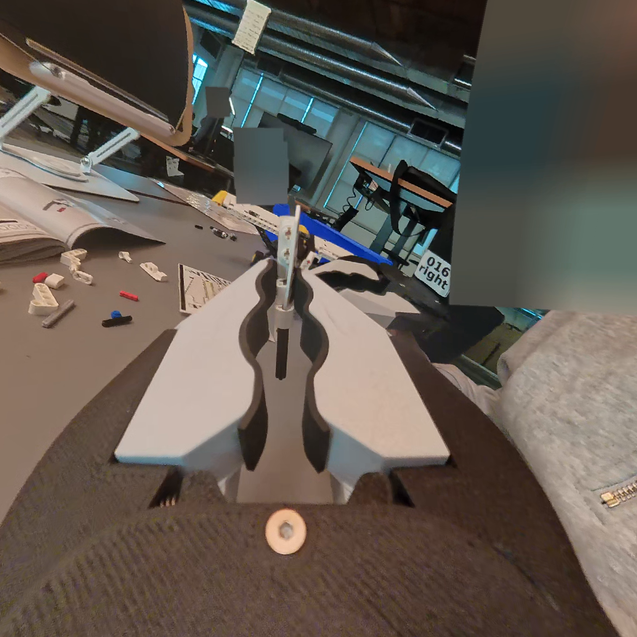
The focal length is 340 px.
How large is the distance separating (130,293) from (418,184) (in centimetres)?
186.2

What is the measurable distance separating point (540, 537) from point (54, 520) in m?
0.077

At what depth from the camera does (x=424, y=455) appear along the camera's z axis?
0.068 m

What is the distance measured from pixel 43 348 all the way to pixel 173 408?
0.182 meters

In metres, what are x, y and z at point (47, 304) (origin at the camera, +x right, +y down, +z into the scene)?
(-0.186, -0.010, 0.215)

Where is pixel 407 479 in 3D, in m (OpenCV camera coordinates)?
(0.015, 0.029, 0.065)

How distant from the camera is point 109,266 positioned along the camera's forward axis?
0.321 m

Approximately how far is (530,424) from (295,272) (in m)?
0.211

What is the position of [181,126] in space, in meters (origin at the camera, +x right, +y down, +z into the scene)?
(-0.244, -0.340, 0.559)

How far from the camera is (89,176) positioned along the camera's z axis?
55.7 centimetres

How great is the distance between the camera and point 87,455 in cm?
6.2

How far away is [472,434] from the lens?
0.073 meters

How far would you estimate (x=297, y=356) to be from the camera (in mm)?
366

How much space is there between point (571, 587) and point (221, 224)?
0.807 m

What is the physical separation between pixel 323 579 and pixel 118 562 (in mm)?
28

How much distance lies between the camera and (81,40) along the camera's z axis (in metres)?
0.379

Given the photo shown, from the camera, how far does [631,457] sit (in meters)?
0.185

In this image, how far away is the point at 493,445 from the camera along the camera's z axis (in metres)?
0.071
